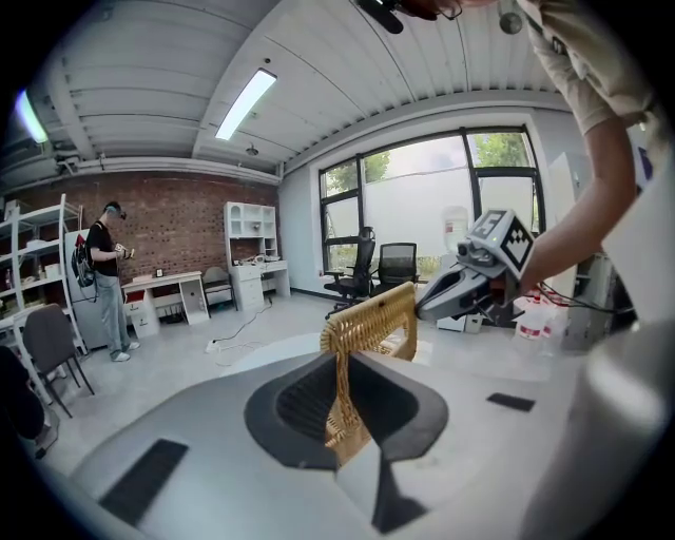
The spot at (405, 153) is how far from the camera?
6.7 feet
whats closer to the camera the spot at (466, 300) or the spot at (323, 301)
The spot at (466, 300)
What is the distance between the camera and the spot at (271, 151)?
8.1 feet
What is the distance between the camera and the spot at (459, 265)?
0.7 feet
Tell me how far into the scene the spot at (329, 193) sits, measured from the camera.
9.8 feet
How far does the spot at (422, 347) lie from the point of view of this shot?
4.4 feet
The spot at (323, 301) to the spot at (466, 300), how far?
9.2 feet
